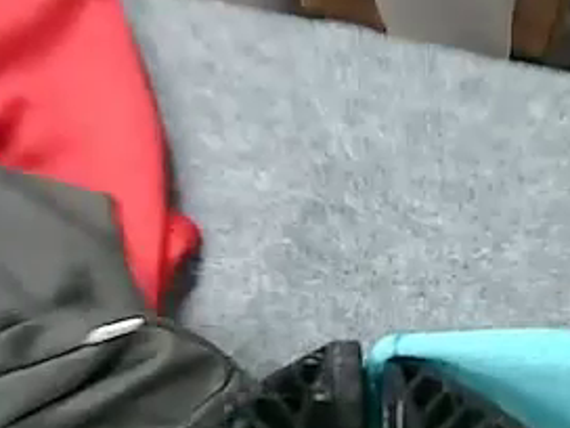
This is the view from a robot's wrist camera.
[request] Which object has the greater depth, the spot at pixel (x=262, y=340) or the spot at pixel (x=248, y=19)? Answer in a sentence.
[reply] My answer is the spot at pixel (x=248, y=19).
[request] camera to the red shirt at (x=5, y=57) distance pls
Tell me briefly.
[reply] About 434 millimeters from the camera.
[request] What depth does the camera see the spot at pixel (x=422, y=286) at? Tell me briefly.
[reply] 390 millimeters from the camera.
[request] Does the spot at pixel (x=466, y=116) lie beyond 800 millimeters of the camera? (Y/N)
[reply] N
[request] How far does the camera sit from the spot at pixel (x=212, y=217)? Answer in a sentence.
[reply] The depth is 414 millimeters.
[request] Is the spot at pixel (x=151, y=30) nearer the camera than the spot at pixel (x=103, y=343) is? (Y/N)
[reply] N
